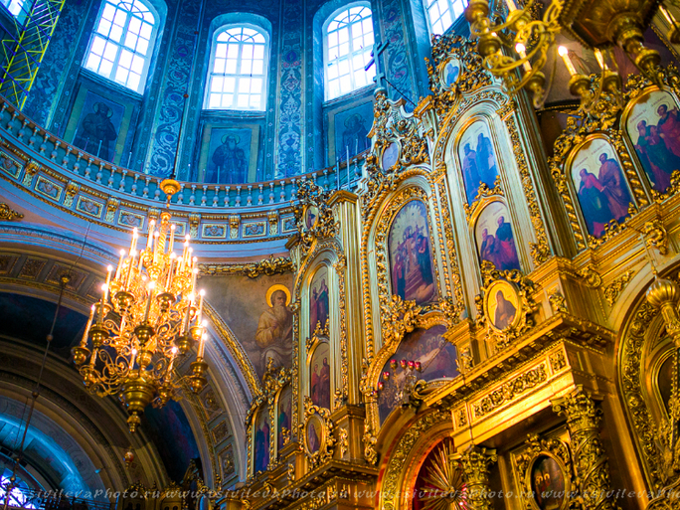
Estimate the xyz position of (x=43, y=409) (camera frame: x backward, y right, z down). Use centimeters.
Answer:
(-1505, -701, 364)

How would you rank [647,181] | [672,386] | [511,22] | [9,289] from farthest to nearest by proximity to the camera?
[9,289]
[647,181]
[672,386]
[511,22]

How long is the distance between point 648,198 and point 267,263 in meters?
8.42

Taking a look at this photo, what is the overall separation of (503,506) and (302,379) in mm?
5065

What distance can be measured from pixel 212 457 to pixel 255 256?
4.32 m

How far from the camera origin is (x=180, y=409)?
14.0 meters

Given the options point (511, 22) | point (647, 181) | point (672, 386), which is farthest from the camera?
point (647, 181)

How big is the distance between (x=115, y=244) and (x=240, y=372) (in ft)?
12.2

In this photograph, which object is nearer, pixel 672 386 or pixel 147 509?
pixel 672 386

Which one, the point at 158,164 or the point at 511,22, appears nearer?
the point at 511,22

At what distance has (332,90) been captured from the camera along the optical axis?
54.4ft

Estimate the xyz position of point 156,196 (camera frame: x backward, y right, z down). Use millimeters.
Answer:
(-14169, -4087, -1308)

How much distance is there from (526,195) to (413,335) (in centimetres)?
270

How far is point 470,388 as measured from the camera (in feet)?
24.7

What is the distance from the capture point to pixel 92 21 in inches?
619

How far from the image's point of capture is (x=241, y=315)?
1340 cm

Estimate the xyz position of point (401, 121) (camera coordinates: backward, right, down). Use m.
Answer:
(-11.52, 1.12, -2.43)

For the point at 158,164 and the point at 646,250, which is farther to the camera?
the point at 158,164

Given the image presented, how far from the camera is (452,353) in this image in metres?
8.64

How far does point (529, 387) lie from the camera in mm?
6909

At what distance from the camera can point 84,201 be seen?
13.2 metres

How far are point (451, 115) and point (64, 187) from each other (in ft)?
26.2

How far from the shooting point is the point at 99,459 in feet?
49.6
